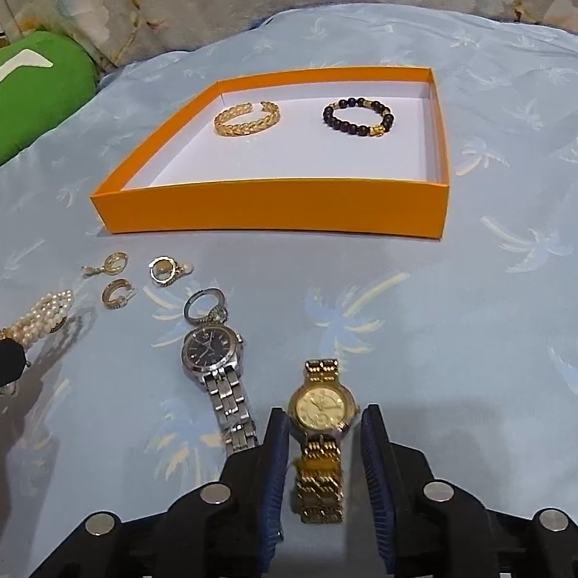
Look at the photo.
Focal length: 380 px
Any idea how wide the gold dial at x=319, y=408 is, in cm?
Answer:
1.7 centimeters
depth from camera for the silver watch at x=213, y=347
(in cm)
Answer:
14.7 centimeters
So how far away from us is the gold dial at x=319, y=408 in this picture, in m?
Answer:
0.127 meters
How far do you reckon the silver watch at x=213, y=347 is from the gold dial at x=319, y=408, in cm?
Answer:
5.1 centimeters
